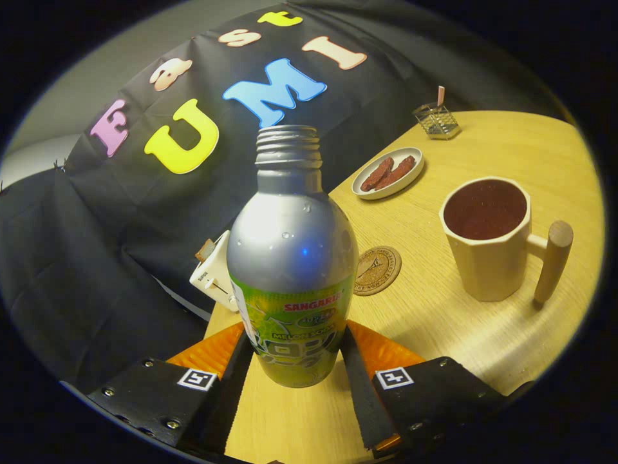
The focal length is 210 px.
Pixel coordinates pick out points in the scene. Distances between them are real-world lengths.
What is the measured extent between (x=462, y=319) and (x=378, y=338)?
13.9 centimetres

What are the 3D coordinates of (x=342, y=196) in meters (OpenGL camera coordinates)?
(0.105, 0.129, -0.649)

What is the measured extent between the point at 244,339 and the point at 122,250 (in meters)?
0.98

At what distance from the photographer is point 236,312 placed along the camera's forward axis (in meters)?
0.49

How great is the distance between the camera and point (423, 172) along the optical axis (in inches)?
16.69

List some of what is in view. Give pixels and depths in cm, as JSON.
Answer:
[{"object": "coaster", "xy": [376, 270], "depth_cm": 30.8}, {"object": "bottle", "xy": [292, 270], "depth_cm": 7.6}]

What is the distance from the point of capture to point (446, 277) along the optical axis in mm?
218

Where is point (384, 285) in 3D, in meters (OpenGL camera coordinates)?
(0.108, -0.085, -0.278)

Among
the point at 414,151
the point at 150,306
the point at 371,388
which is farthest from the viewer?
the point at 150,306

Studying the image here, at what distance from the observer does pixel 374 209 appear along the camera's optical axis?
458 millimetres

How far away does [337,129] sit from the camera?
754 millimetres

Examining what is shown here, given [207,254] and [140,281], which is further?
[140,281]

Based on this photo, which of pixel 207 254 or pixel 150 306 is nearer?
pixel 207 254

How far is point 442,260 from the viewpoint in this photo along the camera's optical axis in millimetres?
240

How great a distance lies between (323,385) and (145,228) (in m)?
0.92

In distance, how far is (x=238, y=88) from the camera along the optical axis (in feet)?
2.10

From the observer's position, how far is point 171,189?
2.294ft

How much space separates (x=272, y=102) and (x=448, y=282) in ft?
2.87
